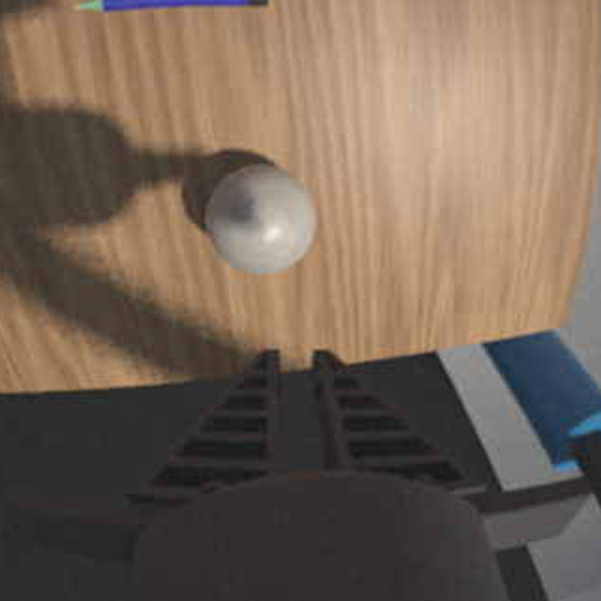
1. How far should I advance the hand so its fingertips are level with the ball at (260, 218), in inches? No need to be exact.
4 inches.
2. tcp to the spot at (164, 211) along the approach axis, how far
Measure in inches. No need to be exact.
Looks like 6 inches.
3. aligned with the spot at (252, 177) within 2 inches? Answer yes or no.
Yes
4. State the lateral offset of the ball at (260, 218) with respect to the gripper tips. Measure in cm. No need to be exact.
About 1 centimeter left, I think.
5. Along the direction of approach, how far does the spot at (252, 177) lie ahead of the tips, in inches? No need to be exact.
Something like 4 inches.
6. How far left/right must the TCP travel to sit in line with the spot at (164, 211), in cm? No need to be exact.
From here, 7 centimeters left.
